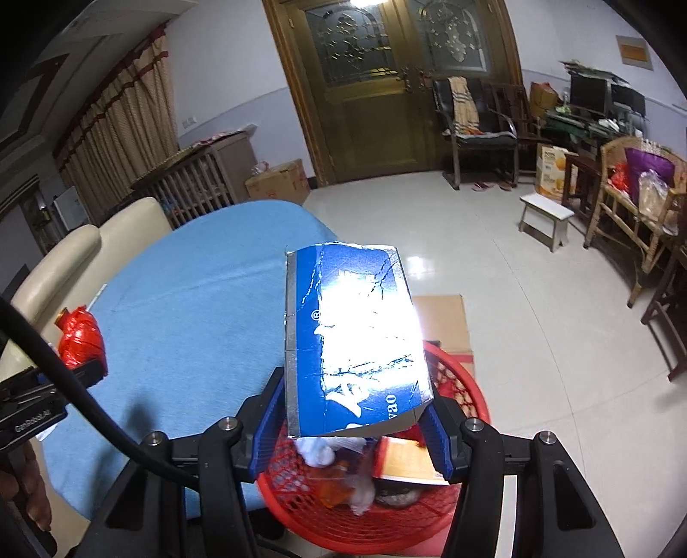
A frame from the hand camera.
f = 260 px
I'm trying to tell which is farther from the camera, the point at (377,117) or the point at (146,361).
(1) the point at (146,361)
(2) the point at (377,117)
(2) the point at (377,117)

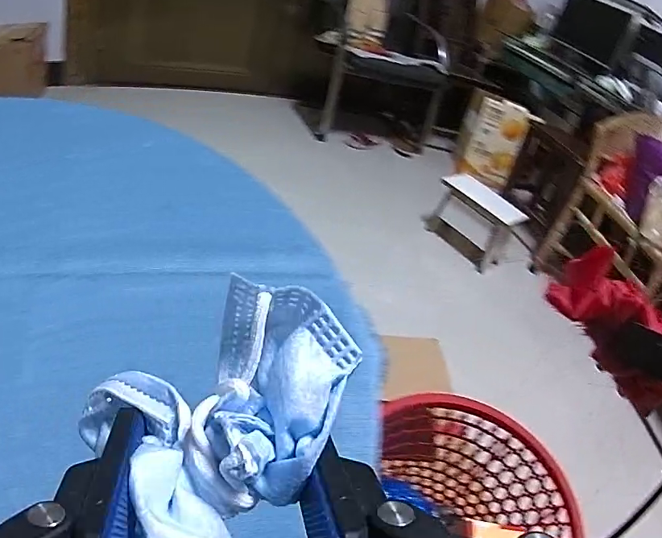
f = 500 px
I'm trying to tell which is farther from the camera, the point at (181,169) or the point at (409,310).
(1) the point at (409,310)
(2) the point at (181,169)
(1) the point at (409,310)

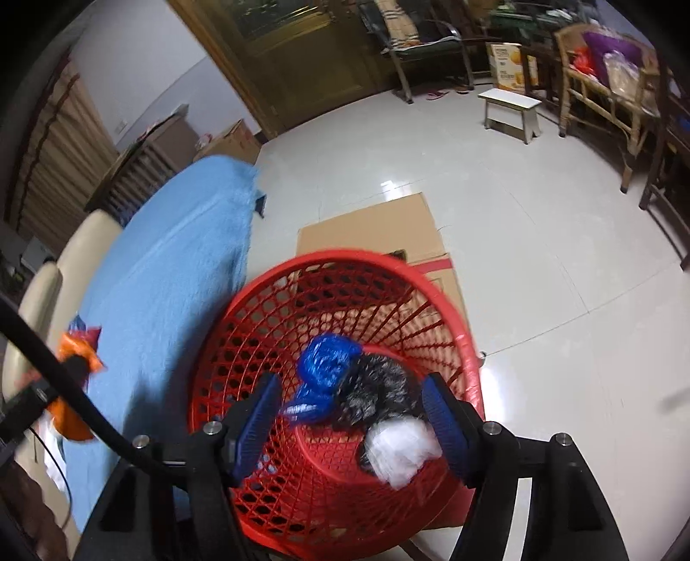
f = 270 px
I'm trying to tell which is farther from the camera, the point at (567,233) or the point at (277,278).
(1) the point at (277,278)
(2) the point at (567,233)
(2) the point at (567,233)

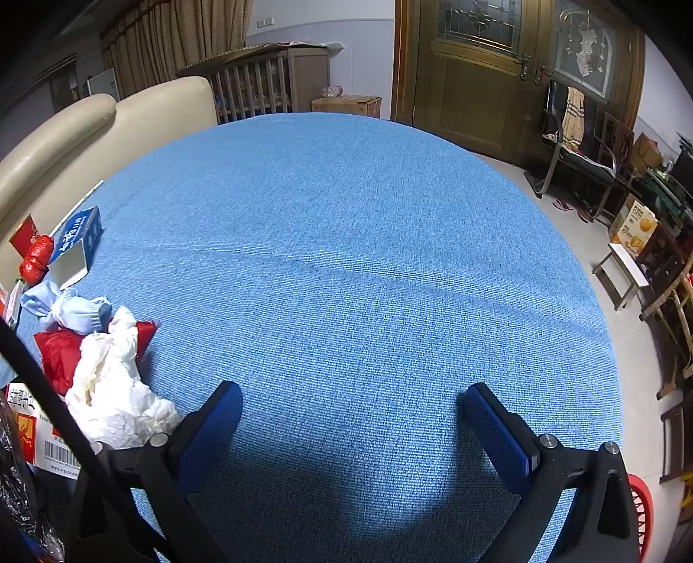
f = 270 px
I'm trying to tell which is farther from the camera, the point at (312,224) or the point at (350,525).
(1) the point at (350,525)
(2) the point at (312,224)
(2) the point at (312,224)

